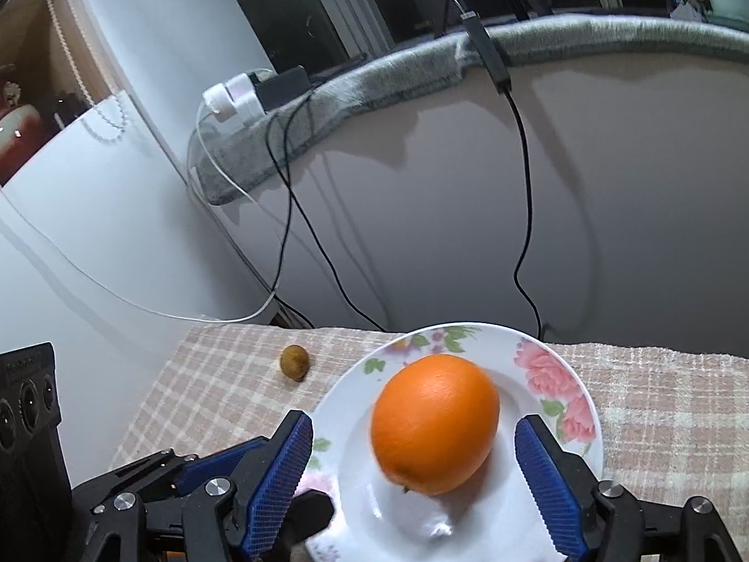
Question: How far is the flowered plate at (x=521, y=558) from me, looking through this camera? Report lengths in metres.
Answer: 0.130

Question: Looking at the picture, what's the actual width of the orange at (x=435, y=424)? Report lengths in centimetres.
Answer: 6.3

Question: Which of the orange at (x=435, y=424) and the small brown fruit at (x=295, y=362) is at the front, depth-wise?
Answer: orange

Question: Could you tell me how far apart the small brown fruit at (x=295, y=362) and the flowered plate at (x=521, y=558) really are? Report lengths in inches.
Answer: 9.3

